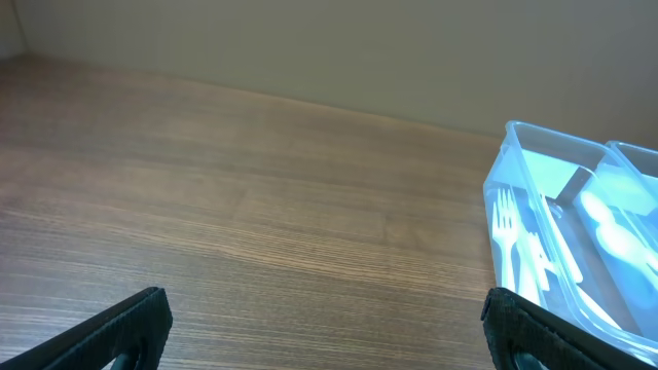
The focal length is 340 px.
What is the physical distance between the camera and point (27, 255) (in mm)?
267

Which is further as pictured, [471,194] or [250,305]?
[471,194]

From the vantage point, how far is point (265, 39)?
0.556 m

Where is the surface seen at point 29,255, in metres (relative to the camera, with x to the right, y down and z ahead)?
(-0.243, 0.056, 0.268)

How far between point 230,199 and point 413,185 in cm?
23.3

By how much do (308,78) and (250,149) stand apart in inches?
8.49

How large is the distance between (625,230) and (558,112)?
0.270m

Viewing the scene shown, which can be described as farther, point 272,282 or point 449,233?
point 449,233

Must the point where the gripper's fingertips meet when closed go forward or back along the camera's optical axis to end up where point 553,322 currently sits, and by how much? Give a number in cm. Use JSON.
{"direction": "back", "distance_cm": 2.5}

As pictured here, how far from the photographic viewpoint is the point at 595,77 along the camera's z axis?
551mm

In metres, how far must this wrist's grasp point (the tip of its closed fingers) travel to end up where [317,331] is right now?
0.182

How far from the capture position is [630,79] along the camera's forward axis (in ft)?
1.796

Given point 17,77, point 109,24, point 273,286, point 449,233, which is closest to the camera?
point 273,286

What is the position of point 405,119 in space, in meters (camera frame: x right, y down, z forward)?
(0.138, -0.120, 0.608)

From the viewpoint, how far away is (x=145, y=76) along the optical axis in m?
0.574

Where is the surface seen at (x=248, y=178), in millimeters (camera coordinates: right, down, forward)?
(-96, -9, 396)

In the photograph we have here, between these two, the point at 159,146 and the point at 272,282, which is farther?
the point at 159,146

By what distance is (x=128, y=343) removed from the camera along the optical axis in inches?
3.01

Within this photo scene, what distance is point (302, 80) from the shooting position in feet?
1.955

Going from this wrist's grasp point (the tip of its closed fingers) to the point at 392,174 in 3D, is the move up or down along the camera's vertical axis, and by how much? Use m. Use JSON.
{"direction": "up", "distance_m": 0.049}

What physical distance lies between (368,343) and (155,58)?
58.8cm

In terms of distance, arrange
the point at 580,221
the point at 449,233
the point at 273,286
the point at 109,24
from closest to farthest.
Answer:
the point at 273,286 → the point at 449,233 → the point at 580,221 → the point at 109,24

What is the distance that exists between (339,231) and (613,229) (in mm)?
346

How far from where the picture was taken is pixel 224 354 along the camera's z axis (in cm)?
23.4

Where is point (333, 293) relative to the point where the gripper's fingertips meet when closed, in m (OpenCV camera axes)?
(0.004, 0.060, 0.194)

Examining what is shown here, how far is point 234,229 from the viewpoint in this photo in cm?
32.8

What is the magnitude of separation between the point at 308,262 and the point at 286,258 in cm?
2.1
